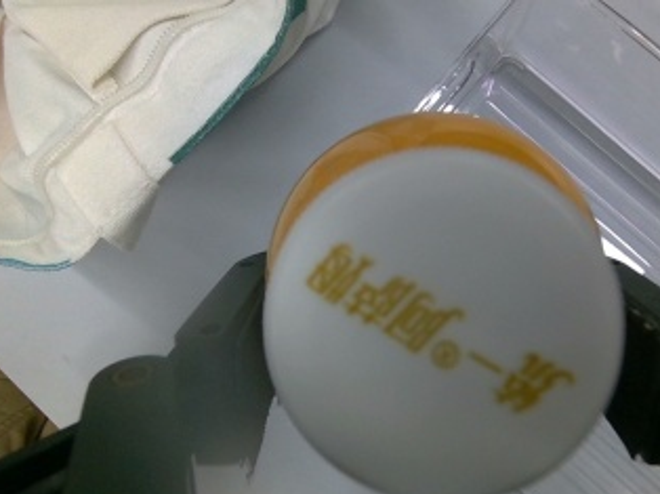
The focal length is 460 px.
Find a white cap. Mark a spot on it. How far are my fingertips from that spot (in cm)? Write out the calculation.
Where the fingertips would meet: at (417, 278), depth ≈ 11.2 cm
White cap: at (446, 316), depth ≈ 6.5 cm
Forward = object depth - fingertip depth = 6.5 - 11.2 = -4.7 cm
Right of the fingertips ≈ 0.0 cm
Down from the fingertips ≈ 0.3 cm
Straight-line distance = √(forward² + right² + down²) = √((-4.7)² + 0.0² + 0.3²) = 4.7 cm
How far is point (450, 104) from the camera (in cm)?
24.6
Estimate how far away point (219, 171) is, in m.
0.263
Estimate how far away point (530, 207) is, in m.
0.065
